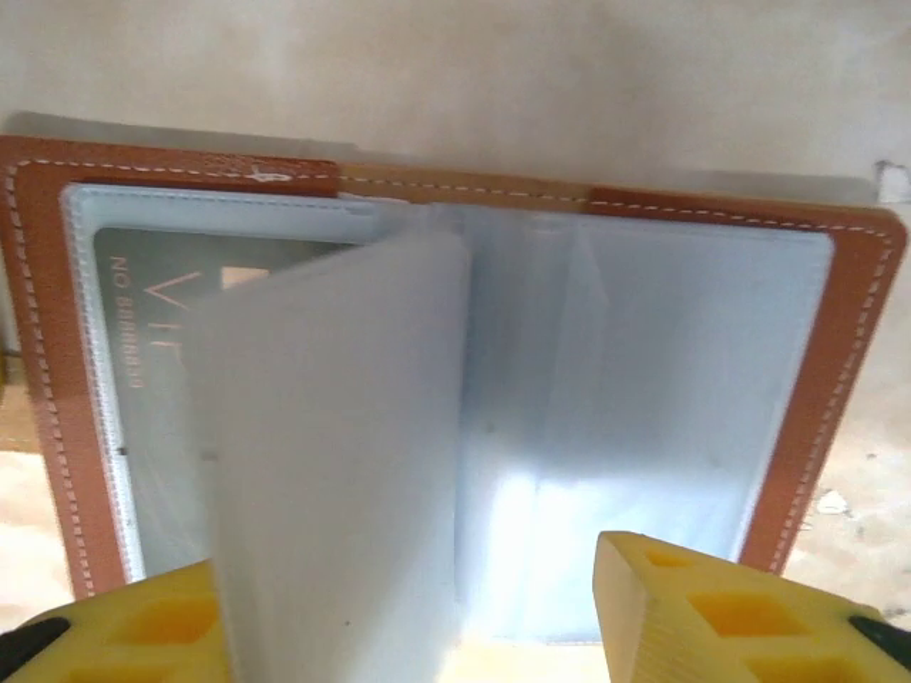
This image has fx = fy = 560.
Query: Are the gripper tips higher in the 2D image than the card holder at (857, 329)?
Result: no
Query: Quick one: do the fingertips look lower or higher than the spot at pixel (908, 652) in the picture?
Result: higher
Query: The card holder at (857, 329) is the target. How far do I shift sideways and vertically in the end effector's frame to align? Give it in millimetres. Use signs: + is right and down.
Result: (82, -26)
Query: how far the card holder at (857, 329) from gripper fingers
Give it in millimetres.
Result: 93
